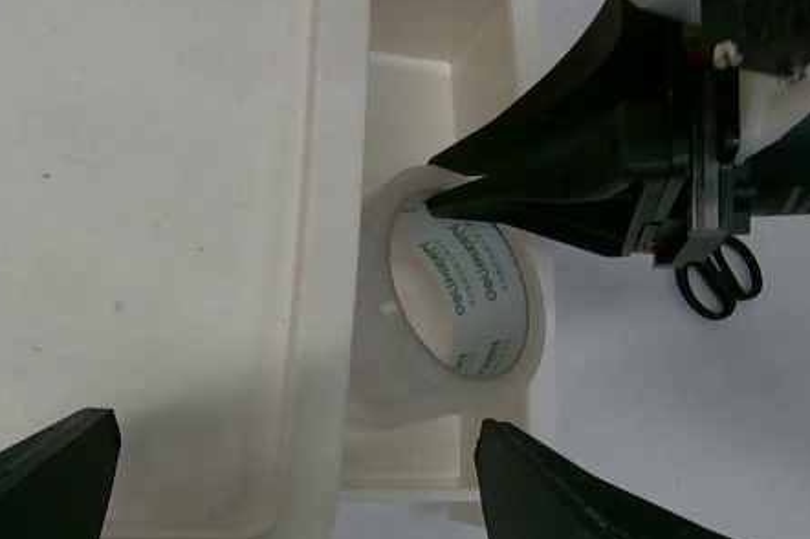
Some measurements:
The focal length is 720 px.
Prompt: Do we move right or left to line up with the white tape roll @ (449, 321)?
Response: right

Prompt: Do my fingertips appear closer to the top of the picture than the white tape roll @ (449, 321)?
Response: no

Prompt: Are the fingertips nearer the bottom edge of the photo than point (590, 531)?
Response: no

